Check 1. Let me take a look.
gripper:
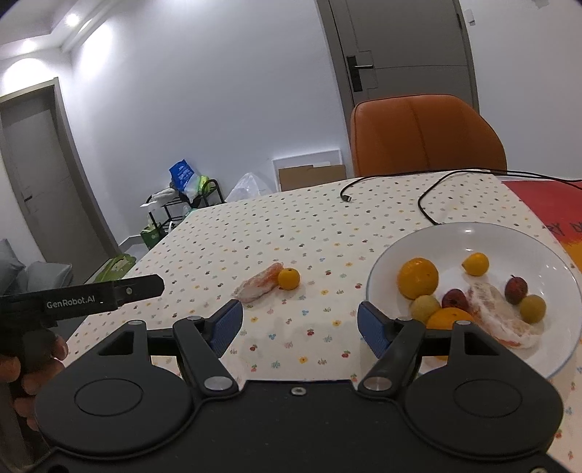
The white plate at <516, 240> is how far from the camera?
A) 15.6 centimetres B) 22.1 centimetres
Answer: B
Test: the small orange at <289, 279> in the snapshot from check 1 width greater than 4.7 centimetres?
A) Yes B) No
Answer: B
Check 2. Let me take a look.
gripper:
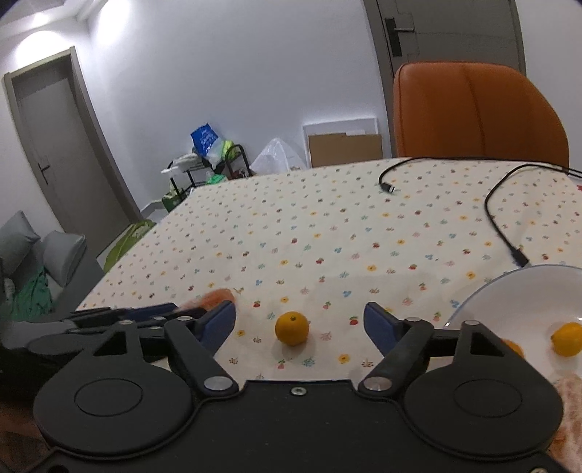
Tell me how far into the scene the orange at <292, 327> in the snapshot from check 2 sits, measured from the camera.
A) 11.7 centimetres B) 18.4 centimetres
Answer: B
